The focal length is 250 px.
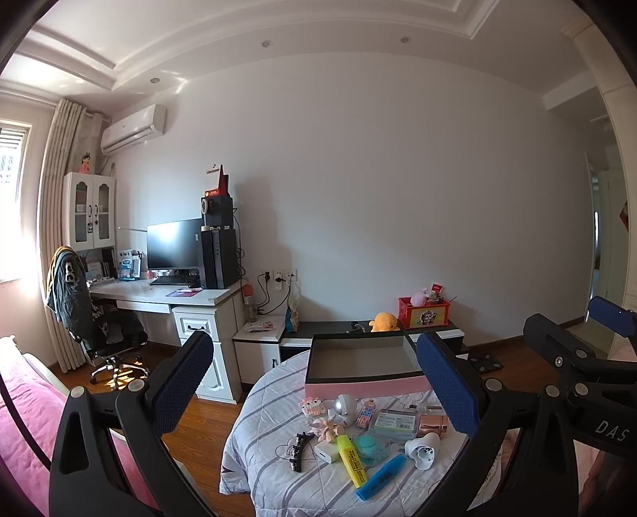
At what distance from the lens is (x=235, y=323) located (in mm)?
1470

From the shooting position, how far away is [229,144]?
1659 mm

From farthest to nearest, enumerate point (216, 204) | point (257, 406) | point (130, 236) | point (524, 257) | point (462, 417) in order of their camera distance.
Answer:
point (130, 236) > point (524, 257) > point (216, 204) > point (257, 406) > point (462, 417)

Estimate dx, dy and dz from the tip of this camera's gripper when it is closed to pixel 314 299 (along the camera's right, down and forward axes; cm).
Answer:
(1.3, 23.2, 160.0)

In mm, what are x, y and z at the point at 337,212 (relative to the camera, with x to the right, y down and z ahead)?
(168, -335, 1658)

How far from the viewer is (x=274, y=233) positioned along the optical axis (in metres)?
1.702

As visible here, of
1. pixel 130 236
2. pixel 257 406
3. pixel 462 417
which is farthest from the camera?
pixel 130 236

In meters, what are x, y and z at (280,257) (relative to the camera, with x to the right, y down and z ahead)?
(-0.224, -0.030, 1.715)

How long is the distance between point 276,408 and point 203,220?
1.307 m

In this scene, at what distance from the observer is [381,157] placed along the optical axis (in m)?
1.593

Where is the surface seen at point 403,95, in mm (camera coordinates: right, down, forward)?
(717, -1311, 1509)

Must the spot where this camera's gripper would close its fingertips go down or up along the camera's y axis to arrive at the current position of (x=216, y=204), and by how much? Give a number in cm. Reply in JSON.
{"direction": "up", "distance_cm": 39.1}

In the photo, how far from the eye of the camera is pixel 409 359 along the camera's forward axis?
605 mm

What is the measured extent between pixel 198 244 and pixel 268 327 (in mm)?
690

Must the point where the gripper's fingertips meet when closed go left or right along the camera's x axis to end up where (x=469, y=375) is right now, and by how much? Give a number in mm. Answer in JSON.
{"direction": "right", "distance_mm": 59}

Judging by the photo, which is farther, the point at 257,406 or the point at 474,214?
the point at 474,214

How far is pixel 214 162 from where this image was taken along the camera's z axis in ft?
5.519

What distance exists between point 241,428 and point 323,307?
1.369 metres

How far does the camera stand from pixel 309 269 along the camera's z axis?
5.612ft

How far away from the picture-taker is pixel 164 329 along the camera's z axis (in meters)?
1.933

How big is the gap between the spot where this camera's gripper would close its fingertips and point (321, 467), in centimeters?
32.9

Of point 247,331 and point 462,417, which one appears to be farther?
point 247,331

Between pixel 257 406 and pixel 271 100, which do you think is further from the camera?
pixel 271 100

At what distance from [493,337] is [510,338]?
9.72 inches

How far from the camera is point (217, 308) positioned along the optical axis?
4.131ft

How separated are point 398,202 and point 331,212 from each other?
0.482 meters

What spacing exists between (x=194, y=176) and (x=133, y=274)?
1.036 meters
